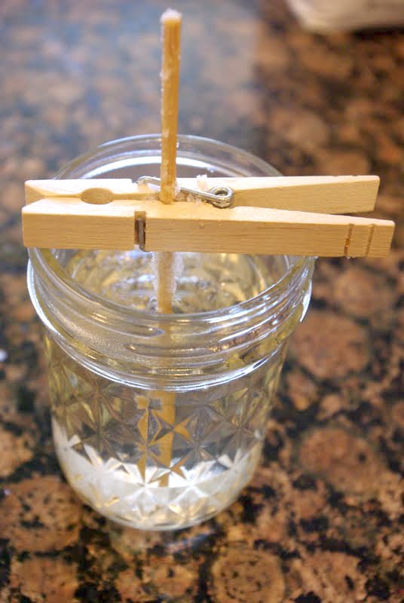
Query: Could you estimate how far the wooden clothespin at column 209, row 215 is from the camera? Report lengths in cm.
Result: It's 27.5 cm away.
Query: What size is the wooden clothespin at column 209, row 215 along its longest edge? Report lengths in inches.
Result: Around 3.4 in, longest side.
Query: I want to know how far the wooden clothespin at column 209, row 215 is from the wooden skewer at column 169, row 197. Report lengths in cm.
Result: Roughly 1.1 cm in a straight line.
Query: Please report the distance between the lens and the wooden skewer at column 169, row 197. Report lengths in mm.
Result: Roughly 279 mm.
